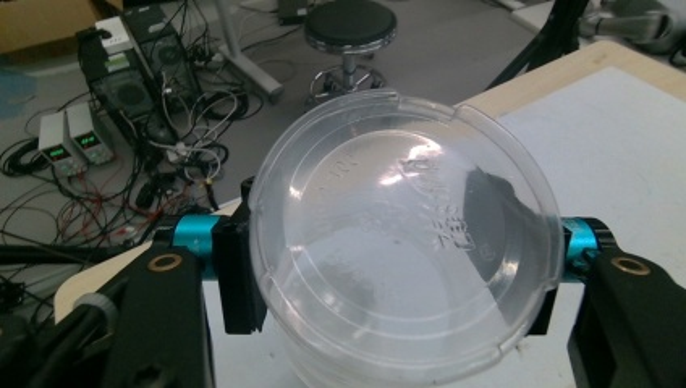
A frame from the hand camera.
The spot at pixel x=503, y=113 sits 0.55 m from the camera.
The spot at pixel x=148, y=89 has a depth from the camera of 1.26 m.
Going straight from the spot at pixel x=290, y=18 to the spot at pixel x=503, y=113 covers 1.83 m.
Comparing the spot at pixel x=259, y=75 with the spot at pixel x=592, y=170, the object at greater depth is the spot at pixel x=259, y=75.
